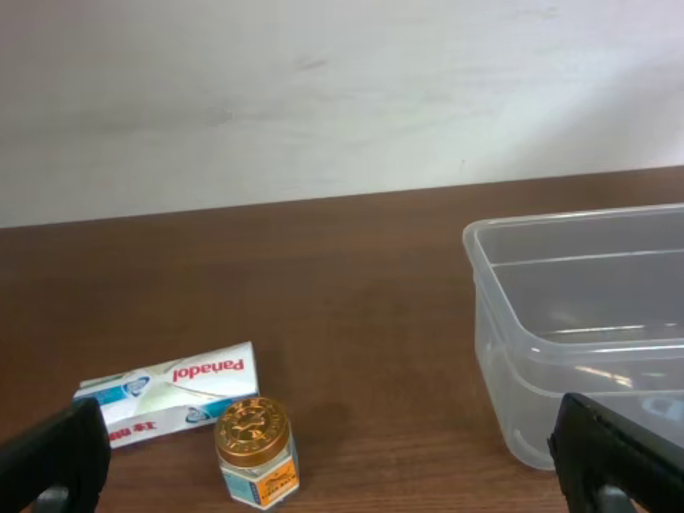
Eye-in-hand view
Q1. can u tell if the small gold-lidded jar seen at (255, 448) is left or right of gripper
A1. left

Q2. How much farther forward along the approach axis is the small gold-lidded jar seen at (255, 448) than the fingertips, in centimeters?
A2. 9.7 centimeters

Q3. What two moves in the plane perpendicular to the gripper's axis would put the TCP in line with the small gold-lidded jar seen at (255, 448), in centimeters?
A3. 4.0 centimeters left, then 11.7 centimeters down

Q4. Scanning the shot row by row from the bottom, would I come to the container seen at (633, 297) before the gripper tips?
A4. no

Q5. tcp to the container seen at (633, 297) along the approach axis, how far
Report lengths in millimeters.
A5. 209 millimeters

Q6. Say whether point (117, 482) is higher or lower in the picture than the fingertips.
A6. lower

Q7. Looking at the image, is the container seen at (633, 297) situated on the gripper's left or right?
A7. right

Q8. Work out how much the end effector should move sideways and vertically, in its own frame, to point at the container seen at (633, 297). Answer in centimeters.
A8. 21.1 centimeters right, then 9.6 centimeters down

